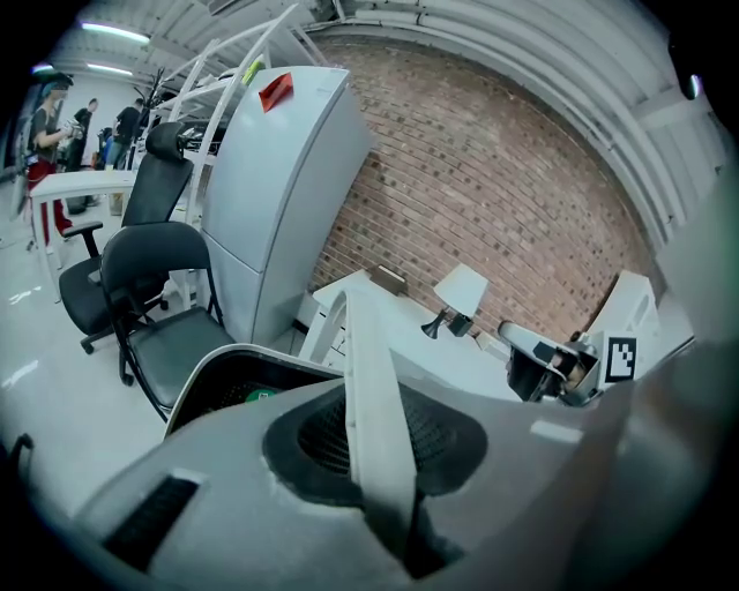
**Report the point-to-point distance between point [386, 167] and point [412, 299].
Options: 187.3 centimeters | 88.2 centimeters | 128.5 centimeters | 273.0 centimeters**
88.2 centimeters

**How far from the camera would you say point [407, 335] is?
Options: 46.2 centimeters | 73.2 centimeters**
73.2 centimeters

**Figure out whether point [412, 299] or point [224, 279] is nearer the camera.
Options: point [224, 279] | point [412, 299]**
point [224, 279]

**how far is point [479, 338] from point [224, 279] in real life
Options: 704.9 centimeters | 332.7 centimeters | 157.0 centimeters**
157.0 centimeters

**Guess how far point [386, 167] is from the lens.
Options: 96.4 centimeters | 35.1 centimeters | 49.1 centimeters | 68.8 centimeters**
96.4 centimeters

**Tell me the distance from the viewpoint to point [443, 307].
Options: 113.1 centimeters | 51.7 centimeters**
113.1 centimeters

